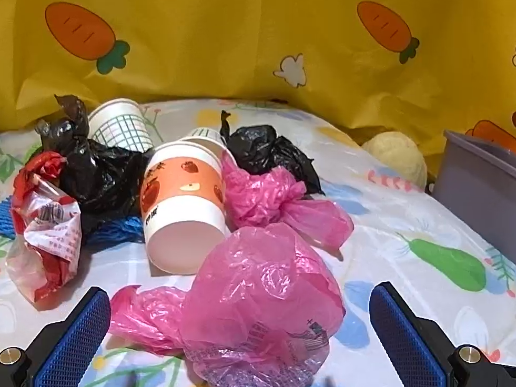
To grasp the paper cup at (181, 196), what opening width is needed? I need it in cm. About 5.6 centimetres.
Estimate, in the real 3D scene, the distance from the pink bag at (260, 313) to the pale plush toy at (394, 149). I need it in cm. My estimate is 47.5 centimetres.
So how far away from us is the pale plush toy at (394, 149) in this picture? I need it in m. 0.491 metres, roughly.
